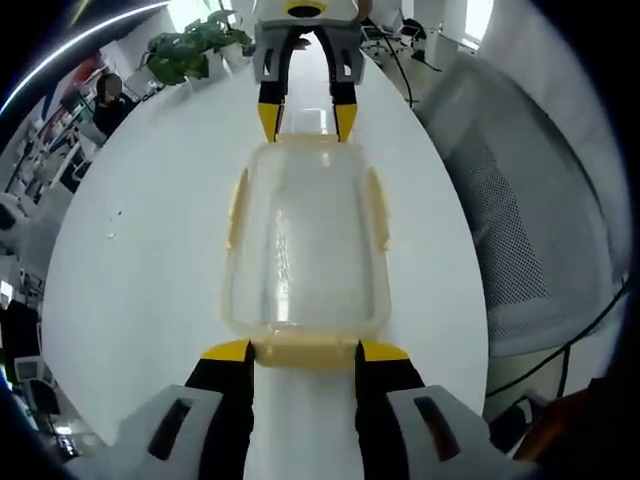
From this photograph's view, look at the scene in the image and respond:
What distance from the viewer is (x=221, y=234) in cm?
25.2

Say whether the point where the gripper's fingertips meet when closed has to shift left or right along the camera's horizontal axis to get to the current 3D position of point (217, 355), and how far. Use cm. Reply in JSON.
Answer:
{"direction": "left", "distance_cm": 4.4}

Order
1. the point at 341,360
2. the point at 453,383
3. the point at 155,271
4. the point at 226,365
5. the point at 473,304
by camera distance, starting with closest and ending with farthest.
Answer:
1. the point at 226,365
2. the point at 341,360
3. the point at 453,383
4. the point at 473,304
5. the point at 155,271

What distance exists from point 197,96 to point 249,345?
766 millimetres

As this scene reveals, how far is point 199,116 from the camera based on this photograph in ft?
1.360

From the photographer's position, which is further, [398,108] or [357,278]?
[398,108]

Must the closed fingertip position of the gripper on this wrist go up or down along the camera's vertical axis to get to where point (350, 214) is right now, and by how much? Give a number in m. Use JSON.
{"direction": "up", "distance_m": 0.080}

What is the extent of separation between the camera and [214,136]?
1.156 feet

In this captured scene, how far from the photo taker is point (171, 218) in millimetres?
279

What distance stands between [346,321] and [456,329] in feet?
0.404

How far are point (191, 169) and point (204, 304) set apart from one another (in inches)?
9.76

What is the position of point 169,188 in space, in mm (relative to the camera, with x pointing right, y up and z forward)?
(-266, 100, 311)

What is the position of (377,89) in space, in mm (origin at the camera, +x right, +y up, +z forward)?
(139, 344, 367)

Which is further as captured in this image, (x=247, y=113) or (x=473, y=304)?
(x=247, y=113)

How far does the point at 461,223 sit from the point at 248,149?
0.334 metres

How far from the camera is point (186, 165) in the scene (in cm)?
32.8

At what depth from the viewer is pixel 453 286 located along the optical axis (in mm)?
192

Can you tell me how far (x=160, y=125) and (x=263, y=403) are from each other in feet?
2.498

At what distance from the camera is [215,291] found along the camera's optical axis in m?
0.222

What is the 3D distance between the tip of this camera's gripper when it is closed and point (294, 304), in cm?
6.2

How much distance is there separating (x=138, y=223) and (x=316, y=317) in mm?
364

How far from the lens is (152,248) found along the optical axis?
0.859 feet

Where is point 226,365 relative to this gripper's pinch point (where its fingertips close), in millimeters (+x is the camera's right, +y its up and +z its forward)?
(-37, -4, -47)

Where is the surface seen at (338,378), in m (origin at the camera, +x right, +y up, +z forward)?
(0.022, -0.129, 0.172)

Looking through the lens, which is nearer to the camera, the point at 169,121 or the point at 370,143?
the point at 370,143

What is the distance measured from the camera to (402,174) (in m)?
0.258

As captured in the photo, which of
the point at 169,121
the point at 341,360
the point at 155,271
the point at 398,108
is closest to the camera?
the point at 341,360
